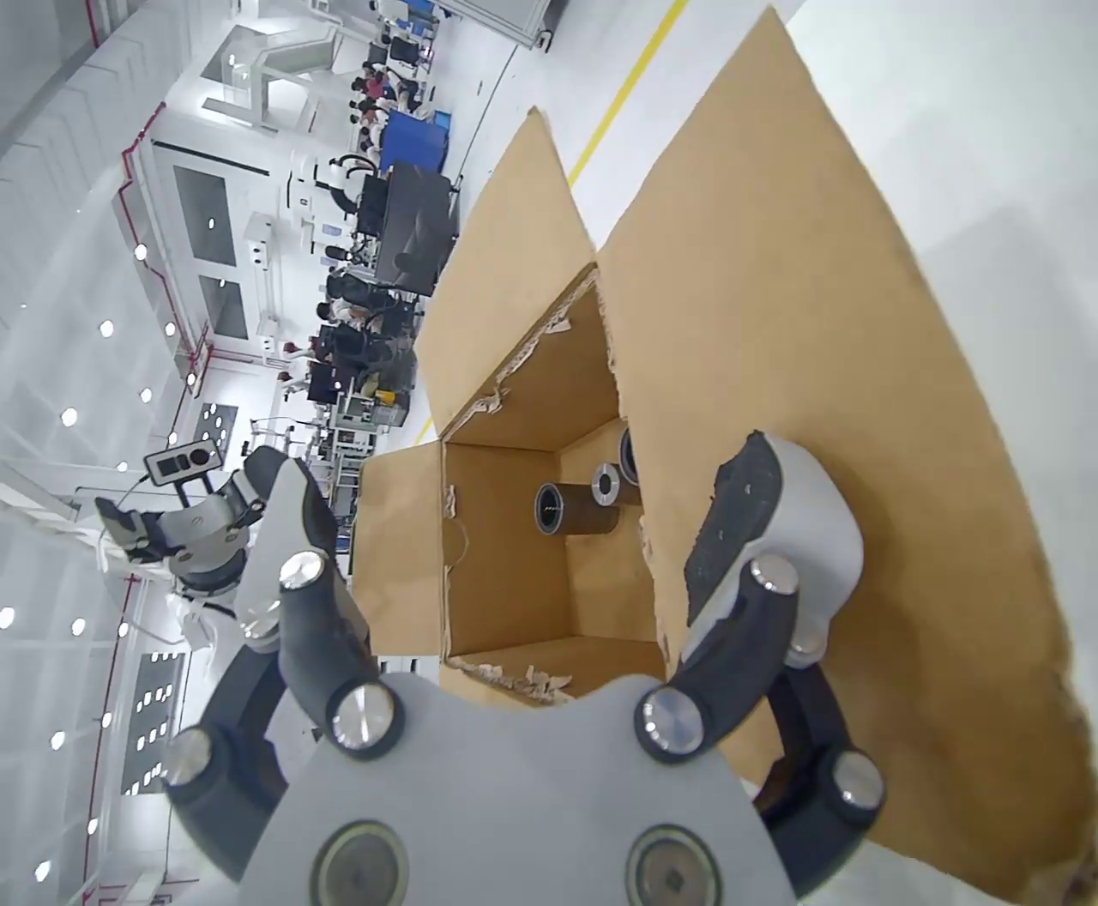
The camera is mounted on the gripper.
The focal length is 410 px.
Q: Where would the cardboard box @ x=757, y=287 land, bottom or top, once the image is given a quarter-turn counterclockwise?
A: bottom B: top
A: B
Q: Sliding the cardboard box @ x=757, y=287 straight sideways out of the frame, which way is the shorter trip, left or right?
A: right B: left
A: A
